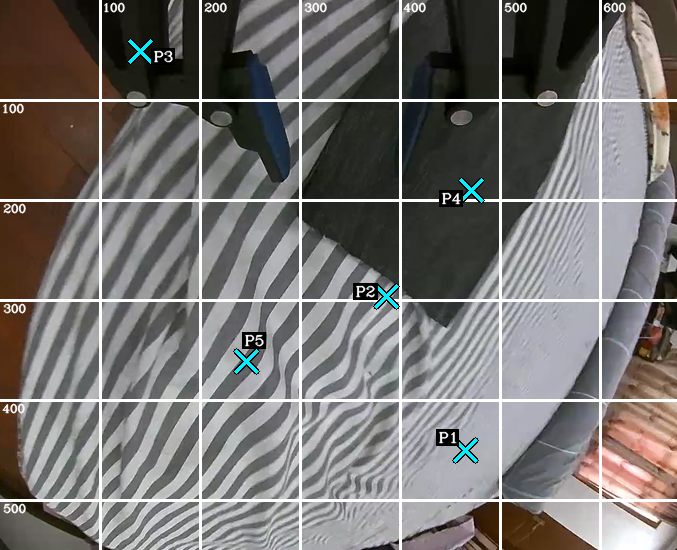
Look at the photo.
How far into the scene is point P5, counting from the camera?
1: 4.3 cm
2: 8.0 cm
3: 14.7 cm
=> 3
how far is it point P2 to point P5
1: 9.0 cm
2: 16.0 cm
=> 1
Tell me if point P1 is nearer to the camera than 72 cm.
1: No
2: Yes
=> 2
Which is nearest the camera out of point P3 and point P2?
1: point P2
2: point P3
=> 2
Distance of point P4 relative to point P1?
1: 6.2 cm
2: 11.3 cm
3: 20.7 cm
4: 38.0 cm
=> 4
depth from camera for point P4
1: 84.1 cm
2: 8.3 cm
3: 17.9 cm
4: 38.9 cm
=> 3
